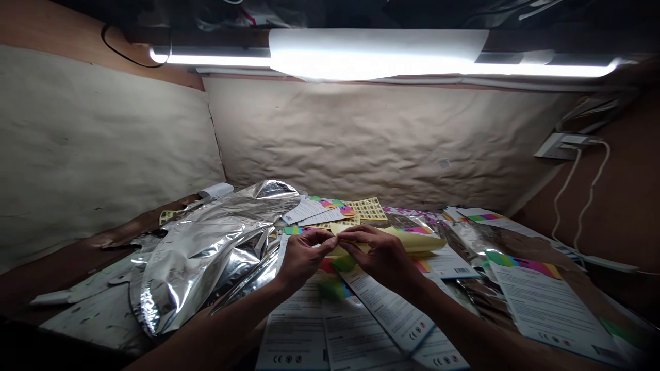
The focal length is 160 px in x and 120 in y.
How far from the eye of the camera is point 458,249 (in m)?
0.462

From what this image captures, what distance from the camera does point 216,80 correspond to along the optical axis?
20.26 inches

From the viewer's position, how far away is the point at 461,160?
53.8 cm

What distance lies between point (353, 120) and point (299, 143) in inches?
8.45

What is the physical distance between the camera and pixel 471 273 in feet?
1.228

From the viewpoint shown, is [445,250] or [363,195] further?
[363,195]

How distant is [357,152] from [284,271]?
509 mm

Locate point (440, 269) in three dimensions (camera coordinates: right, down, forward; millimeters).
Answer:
(280, 265, 382)

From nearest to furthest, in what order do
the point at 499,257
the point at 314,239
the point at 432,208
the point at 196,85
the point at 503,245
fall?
1. the point at 314,239
2. the point at 499,257
3. the point at 503,245
4. the point at 196,85
5. the point at 432,208

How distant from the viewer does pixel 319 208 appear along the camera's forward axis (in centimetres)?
58.5

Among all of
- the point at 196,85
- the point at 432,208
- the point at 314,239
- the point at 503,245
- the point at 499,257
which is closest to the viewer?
the point at 314,239

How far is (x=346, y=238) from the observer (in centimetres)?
28.0

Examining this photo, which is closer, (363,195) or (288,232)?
(288,232)

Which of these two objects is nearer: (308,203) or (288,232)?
(288,232)

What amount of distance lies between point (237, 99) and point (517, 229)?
1.061 m

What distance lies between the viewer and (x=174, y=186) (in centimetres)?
53.2

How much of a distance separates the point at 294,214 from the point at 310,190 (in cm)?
19.9

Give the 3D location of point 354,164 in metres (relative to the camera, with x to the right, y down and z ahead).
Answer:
(0.119, -0.103, 0.613)

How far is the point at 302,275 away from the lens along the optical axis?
0.250 metres

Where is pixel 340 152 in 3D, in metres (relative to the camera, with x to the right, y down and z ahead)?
(0.064, -0.161, 0.594)

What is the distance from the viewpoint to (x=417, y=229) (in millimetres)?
534

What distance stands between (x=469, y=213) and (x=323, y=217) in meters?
0.533

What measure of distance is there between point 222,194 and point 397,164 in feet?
2.243
